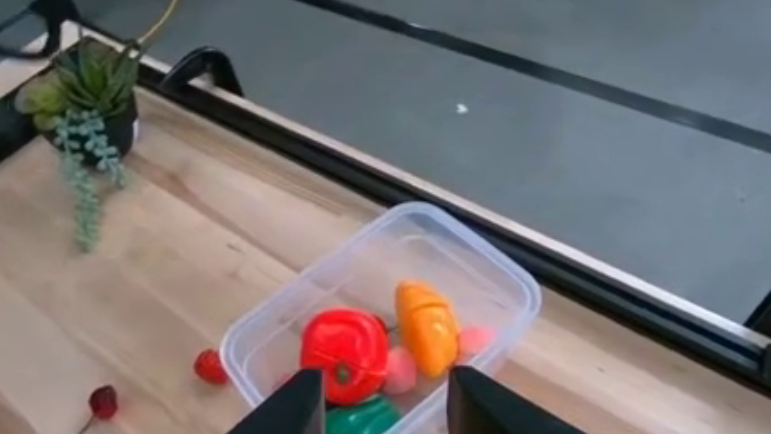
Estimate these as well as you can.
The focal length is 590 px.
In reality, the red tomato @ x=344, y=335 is 2.1 in wide.
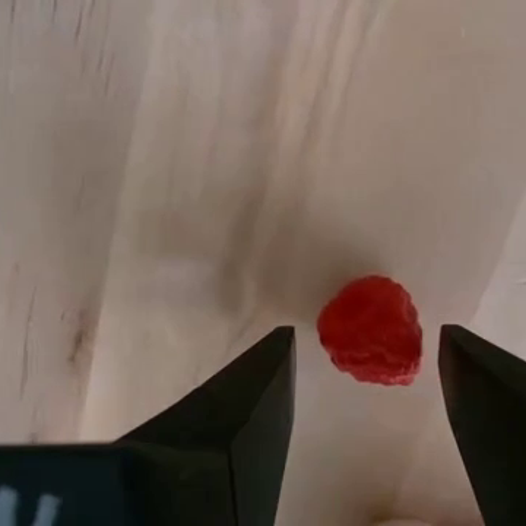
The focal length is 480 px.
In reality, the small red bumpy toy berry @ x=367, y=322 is 0.9 in wide.
